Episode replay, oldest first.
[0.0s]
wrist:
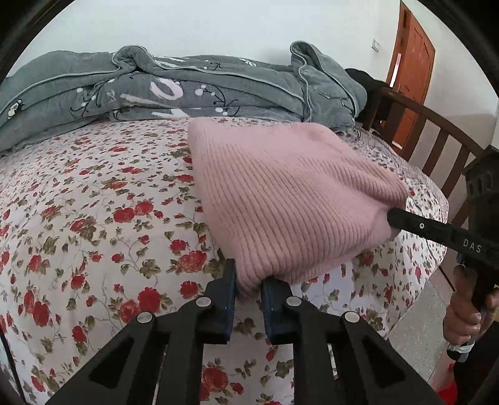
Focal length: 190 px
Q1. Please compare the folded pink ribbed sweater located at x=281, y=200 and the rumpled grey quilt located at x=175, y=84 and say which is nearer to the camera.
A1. folded pink ribbed sweater

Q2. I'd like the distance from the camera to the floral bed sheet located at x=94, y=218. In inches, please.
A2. 5.6

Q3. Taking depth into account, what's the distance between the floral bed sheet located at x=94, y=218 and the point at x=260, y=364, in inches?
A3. 7.7

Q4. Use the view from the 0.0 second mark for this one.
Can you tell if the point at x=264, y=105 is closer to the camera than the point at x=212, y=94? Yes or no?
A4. no

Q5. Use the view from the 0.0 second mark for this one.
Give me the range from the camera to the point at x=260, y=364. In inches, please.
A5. 4.5

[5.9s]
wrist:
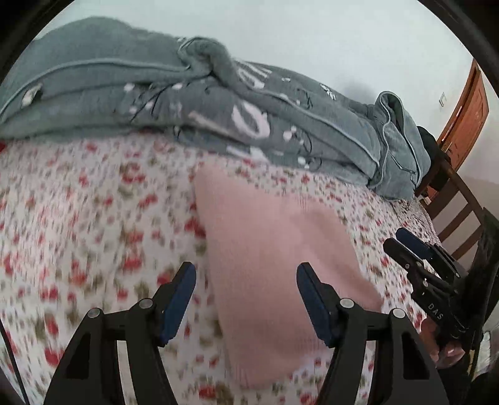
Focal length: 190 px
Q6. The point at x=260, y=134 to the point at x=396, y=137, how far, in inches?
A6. 19.3

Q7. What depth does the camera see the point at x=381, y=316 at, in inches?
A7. 2.4

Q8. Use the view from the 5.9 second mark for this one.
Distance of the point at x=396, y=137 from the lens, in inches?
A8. 18.0

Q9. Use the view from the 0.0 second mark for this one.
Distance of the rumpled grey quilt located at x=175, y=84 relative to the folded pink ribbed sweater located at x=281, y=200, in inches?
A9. 19.4

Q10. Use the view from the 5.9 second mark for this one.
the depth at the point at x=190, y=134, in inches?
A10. 14.5

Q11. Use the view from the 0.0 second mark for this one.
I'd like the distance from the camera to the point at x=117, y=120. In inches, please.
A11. 15.4

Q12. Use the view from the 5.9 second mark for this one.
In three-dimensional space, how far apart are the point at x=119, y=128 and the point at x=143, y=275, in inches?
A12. 13.2

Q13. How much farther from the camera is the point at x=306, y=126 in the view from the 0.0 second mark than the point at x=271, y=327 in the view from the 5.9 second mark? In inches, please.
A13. 4.4

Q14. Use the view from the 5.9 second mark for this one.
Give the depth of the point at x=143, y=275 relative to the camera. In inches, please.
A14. 7.3

